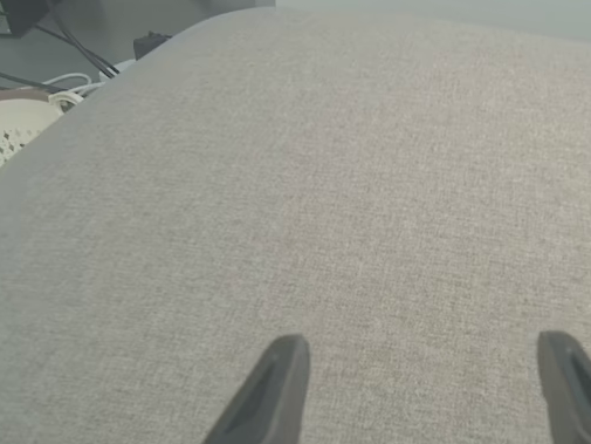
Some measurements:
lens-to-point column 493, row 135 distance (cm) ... 29.4
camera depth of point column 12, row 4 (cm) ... 149.9
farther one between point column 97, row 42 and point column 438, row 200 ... point column 97, row 42
